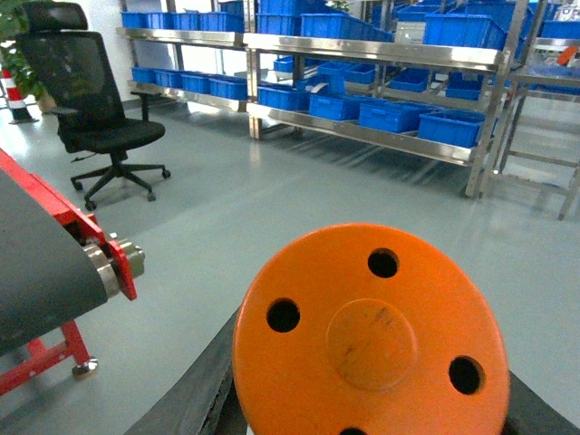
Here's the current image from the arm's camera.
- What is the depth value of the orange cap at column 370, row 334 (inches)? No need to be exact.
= 3
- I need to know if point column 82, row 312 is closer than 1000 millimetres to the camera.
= yes
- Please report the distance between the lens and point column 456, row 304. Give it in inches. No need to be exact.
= 3
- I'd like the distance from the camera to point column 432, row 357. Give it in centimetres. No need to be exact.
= 7
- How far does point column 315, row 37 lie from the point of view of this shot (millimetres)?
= 2480
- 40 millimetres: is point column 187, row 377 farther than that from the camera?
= yes
